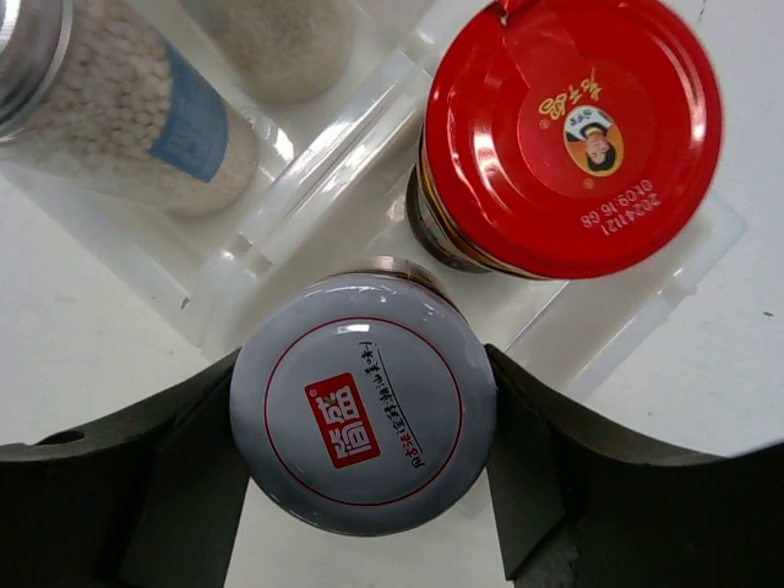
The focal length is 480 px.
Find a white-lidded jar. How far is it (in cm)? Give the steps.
Pixel: (364, 419)
Endpoints: (256, 481), (472, 333)
Apparent span = √((472 − 256)² + (481 − 333)²) = 262 px
Physical span ≈ 5.7 cm
Depth = focal length × physical span / apparent span = 480 × 5.7 / 262 = 10.4 cm
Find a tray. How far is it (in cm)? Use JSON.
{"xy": [311, 184], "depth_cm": 16.6}
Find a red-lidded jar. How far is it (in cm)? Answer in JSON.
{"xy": [570, 123], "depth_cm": 10.2}
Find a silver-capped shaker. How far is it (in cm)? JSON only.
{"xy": [116, 104], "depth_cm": 12.3}
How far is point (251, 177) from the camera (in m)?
0.236
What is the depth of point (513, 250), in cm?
10.6
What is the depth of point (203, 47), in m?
0.224
